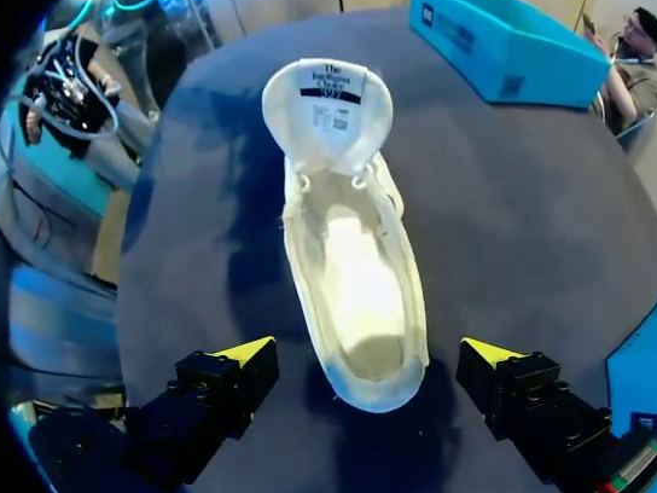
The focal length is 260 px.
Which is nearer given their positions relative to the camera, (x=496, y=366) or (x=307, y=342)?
(x=496, y=366)

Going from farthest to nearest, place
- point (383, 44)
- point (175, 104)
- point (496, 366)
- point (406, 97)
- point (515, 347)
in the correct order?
1. point (175, 104)
2. point (383, 44)
3. point (406, 97)
4. point (515, 347)
5. point (496, 366)

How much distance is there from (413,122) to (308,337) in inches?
11.53

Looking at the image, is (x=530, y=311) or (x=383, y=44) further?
(x=383, y=44)

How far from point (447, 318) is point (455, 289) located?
2.9cm

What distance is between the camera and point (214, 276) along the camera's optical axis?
0.27m

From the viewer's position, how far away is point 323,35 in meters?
0.47

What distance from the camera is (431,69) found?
346 millimetres

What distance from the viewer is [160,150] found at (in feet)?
1.32

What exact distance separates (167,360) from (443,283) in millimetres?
332

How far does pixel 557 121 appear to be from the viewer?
262 millimetres

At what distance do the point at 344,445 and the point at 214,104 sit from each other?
57.3cm

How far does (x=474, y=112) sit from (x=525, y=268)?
0.784ft

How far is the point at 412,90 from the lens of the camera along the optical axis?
327 millimetres

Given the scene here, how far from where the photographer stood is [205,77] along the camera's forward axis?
49.3cm

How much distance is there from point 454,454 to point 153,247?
446mm

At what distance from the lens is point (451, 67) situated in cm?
34.2

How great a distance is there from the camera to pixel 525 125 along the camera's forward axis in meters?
0.27

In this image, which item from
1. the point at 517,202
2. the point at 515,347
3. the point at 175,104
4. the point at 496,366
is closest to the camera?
the point at 496,366

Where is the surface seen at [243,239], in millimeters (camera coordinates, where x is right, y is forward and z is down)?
(-98, 280, -8)

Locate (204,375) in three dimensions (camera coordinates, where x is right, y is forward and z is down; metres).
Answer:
(-0.043, 0.069, 0.041)

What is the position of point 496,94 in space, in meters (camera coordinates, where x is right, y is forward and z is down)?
(0.247, 0.276, -0.239)

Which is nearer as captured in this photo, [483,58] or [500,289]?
[500,289]
